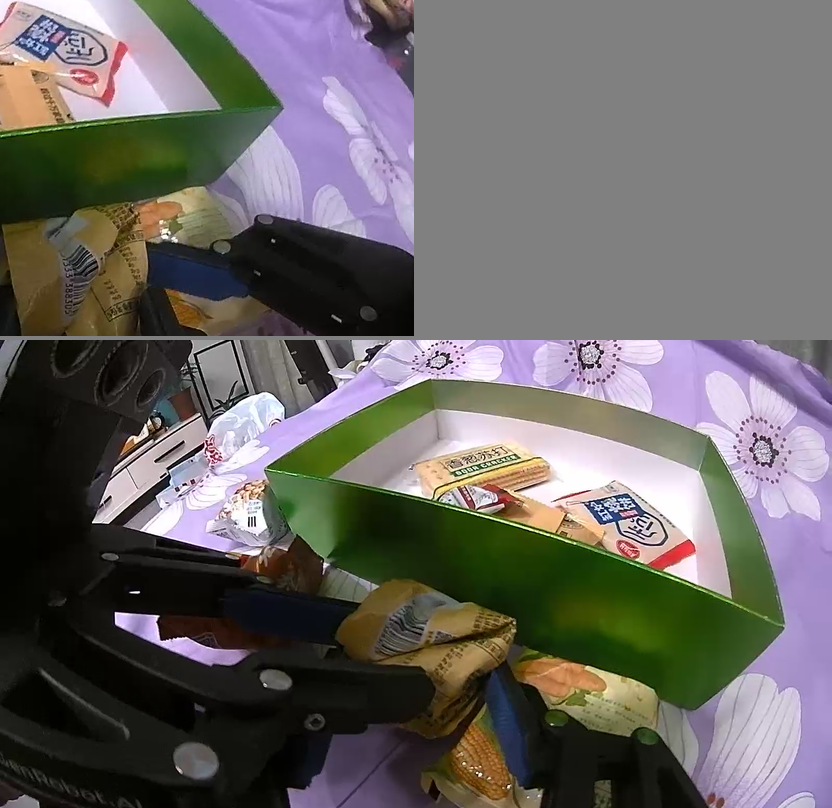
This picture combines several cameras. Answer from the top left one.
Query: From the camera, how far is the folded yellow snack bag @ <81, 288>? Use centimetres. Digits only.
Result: 11.1
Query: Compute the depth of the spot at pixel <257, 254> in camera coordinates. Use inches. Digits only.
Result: 5.8
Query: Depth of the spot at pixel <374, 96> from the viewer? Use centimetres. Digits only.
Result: 69.8
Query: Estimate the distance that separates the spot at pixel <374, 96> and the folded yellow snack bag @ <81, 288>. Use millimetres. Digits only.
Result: 714
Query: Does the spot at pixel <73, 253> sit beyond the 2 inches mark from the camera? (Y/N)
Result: Y
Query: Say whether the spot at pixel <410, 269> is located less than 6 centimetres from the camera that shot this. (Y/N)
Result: N
